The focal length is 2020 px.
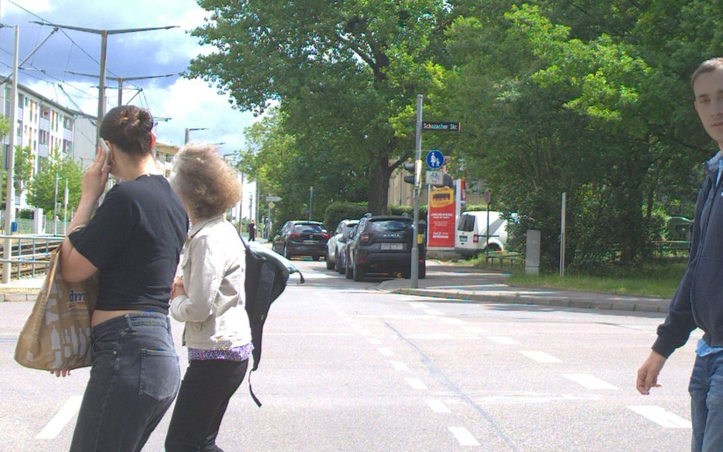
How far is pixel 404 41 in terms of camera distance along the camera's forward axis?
3110 inches

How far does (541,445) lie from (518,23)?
40.1 m

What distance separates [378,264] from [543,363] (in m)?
31.1

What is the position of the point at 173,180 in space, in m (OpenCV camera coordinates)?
(-0.60, -0.15, 6.51)

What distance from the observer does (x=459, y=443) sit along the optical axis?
12.7 metres

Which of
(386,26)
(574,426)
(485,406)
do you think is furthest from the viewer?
(386,26)

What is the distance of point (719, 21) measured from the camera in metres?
41.4

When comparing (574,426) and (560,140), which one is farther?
(560,140)

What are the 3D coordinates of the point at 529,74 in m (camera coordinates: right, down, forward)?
(4.11, -3.68, 49.25)

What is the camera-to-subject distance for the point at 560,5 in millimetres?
50407

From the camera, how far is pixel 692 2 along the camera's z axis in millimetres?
43027

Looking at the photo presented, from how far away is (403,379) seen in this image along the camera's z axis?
17.5 metres

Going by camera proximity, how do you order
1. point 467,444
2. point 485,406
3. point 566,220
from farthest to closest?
1. point 566,220
2. point 485,406
3. point 467,444

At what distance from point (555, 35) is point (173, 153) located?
36.5 metres

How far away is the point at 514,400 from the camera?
1583 cm

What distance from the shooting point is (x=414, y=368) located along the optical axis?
1861cm

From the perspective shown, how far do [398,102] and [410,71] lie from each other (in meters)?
1.32

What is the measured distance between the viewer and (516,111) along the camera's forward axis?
146ft

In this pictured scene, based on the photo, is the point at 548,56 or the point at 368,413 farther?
the point at 548,56

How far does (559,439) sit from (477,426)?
81cm

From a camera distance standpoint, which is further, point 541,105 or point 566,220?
point 566,220

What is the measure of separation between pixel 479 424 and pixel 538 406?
137 cm

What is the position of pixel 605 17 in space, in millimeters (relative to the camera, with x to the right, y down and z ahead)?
(5868, -4973, 48410)
